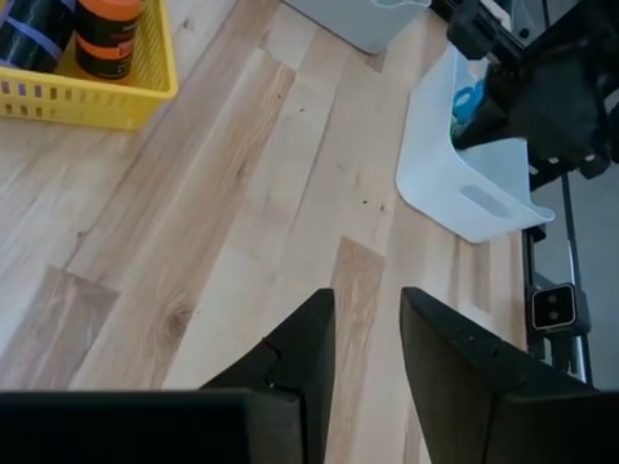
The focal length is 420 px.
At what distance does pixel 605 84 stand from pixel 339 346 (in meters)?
0.27

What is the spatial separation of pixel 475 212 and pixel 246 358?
1.181 feet

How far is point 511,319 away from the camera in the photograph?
0.41 metres

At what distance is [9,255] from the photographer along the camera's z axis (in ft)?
0.77

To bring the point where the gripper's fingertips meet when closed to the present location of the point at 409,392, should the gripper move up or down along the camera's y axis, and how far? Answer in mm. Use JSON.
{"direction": "down", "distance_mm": 106}

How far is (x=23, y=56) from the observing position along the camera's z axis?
0.24 metres

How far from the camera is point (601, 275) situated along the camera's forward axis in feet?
7.47

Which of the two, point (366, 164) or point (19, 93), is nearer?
point (19, 93)

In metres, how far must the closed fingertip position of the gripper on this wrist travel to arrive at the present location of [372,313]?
0.23

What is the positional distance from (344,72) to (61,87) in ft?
0.95

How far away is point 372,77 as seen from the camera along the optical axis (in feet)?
1.52

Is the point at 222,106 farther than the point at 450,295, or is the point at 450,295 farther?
the point at 450,295

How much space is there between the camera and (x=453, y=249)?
41.5cm

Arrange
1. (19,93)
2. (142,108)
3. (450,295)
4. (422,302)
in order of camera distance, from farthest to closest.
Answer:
1. (450,295)
2. (142,108)
3. (19,93)
4. (422,302)

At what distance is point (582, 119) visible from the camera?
0.918ft

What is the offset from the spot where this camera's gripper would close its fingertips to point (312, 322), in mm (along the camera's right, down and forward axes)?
(-16, -2, -26)

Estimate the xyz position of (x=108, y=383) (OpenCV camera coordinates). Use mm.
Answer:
(-109, 83, 232)

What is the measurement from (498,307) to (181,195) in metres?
0.32

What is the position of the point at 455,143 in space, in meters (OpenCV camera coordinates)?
(0.144, -0.087, 0.401)

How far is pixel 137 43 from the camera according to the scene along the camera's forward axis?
296 mm

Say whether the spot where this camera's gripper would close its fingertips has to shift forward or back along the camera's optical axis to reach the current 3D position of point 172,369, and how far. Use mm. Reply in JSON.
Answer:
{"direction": "forward", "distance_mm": 141}

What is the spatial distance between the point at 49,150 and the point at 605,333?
2.55 metres

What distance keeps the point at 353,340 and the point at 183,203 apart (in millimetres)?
161

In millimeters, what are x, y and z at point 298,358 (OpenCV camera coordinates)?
(-2, 20, 67)

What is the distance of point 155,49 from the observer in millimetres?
282

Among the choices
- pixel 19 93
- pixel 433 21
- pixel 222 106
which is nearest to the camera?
pixel 19 93

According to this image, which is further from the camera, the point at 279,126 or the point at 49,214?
the point at 279,126
